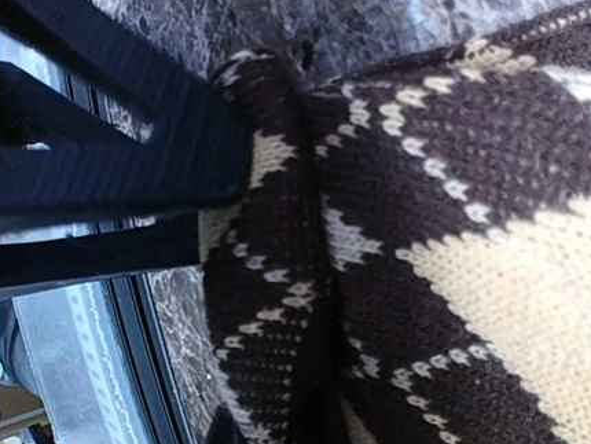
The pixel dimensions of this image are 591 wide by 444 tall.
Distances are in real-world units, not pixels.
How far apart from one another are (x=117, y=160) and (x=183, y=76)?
0.058ft

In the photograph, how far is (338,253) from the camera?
0.230ft

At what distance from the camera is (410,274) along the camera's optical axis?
6.1cm

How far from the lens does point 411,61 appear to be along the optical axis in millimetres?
63

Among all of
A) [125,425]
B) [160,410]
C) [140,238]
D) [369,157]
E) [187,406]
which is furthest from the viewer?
[125,425]

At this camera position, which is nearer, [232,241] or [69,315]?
[232,241]

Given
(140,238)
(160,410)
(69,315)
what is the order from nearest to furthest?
(140,238) → (160,410) → (69,315)

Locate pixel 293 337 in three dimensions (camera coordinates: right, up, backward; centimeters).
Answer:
(0.0, -1.7, -6.9)

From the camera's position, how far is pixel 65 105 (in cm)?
10.5

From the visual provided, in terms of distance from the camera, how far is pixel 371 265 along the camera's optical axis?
0.216ft

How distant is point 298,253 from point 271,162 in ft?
0.04

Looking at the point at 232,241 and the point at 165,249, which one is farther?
the point at 165,249

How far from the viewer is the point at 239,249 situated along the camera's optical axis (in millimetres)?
70

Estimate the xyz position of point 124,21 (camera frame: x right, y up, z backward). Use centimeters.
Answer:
(-5.3, 6.5, -13.5)

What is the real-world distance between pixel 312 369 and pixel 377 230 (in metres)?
0.03

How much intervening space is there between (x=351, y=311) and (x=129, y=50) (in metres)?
0.05

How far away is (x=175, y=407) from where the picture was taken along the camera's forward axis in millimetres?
163

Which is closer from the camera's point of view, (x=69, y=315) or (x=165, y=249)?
(x=165, y=249)

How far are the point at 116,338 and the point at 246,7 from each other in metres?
0.16

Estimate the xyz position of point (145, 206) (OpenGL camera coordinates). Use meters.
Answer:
(-0.021, 0.002, -0.064)

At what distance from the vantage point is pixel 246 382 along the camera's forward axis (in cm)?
6.8

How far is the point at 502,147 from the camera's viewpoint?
47 millimetres
